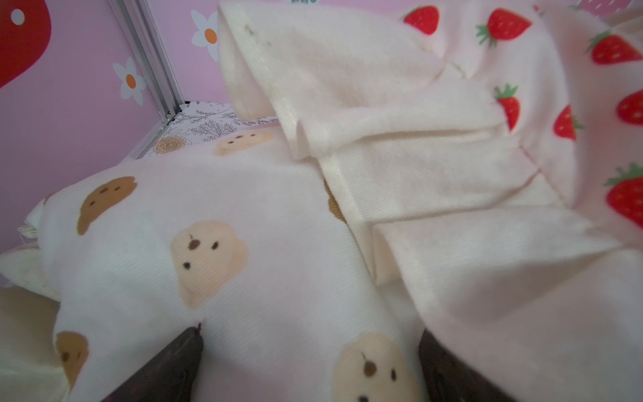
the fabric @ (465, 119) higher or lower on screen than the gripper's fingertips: higher
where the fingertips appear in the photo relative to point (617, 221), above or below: below
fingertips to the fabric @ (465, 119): 4.3 inches
